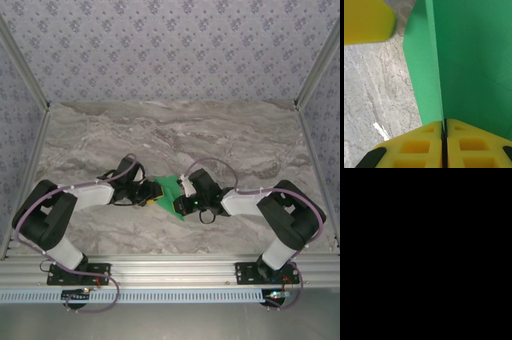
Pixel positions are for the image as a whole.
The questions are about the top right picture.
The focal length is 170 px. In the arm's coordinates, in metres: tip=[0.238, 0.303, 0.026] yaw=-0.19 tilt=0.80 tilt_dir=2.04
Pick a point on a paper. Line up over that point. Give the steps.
Paper: pixel (491, 36)
Where the gripper would land: (454, 125)
Offset right in the image ≈ 0.026 m
Offset up in the image ≈ 0.049 m
Image right, in the arm's axes = (cos(yaw), sin(yaw)) = (cos(-0.19), sin(-0.19)) = (0.982, -0.189)
Image up, in the arm's axes = (-sin(yaw), cos(yaw)) = (0.189, 0.982)
Move = offset right × image right + offset up × image up = 0.026 × (0.982, -0.189) + 0.049 × (0.189, 0.982) = (0.035, 0.043) m
Goal = tip + move = (0.238, 0.303) + (0.035, 0.043) = (0.273, 0.346) m
Length of the move = √(0.035² + 0.043²) = 0.055 m
Lined up to begin with (within 0.02 m)? 0.055 ≥ 0.02, so no
